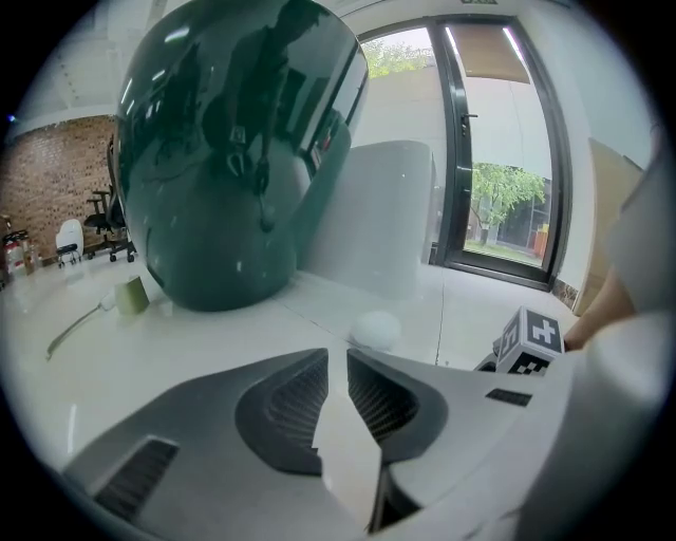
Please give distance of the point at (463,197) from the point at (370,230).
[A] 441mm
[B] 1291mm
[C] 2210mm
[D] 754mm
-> [B] 1291mm
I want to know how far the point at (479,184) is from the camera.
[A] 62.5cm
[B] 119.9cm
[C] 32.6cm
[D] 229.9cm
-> [B] 119.9cm
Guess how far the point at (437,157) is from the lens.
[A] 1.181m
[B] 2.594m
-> [A] 1.181m
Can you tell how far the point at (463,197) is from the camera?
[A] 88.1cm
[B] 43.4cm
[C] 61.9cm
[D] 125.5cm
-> [D] 125.5cm
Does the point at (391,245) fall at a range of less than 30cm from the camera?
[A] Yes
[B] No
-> [B] No
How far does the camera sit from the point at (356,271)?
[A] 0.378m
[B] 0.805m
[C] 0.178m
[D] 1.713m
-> [B] 0.805m
